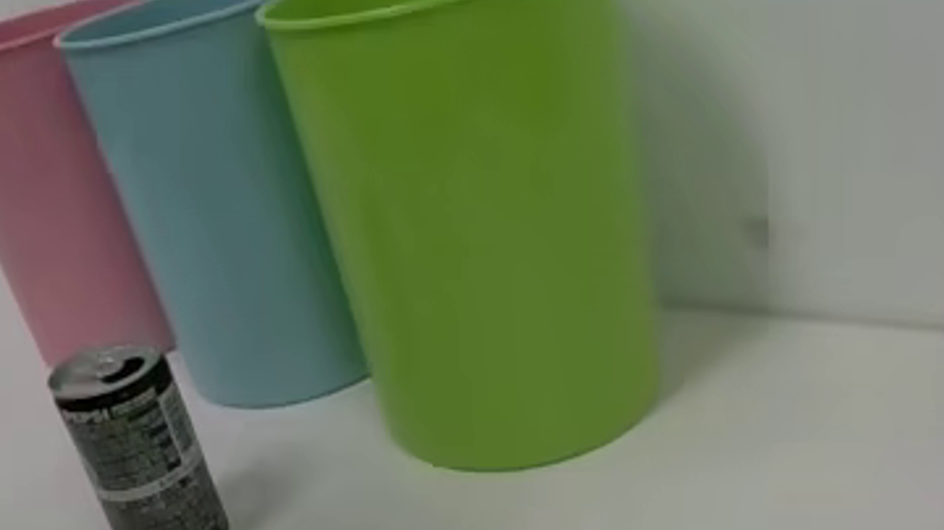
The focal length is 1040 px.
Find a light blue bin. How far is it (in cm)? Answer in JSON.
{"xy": [229, 184], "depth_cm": 53.8}
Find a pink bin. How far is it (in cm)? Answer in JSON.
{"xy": [32, 169], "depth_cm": 63.3}
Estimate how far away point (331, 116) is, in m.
0.43
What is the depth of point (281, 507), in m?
0.51
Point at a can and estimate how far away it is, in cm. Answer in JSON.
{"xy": [140, 457], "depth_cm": 45.3}
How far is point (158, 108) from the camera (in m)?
0.52
